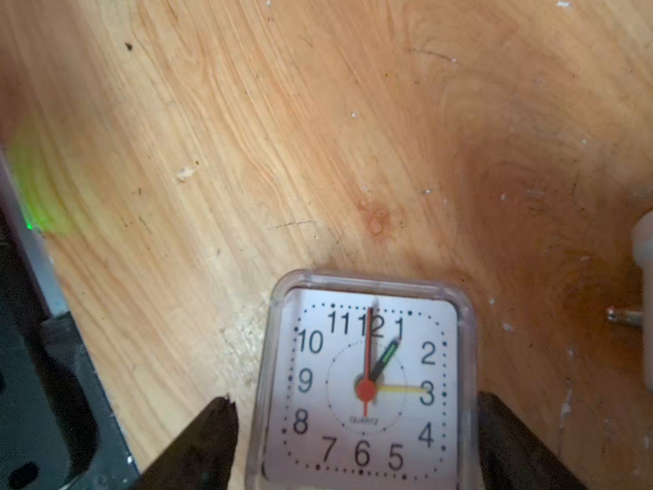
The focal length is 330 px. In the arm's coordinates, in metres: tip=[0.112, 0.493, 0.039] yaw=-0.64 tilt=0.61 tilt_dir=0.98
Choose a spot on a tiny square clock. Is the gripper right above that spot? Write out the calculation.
Tiny square clock: at (364, 388)
Spot straight below the gripper: (356, 412)
Offset right in the image ≈ 0.002 m
Offset up in the image ≈ 0.007 m
Image right, in the arm's axes = (cos(yaw), sin(yaw)) = (cos(-0.64), sin(-0.64)) = (0.802, -0.597)
Image up, in the arm's axes = (-sin(yaw), cos(yaw)) = (0.597, 0.802)
Move = offset right · image right + offset up · image up = 0.002 · (0.802, -0.597) + 0.007 · (0.597, 0.802) = (0.006, 0.004) m
Target = tip + move = (0.112, 0.493) + (0.006, 0.004) = (0.118, 0.497) m
Distance to move = √(0.006² + 0.004²) = 0.007 m
Lined up (within 0.02 m)? 0.007 < 0.02, so yes
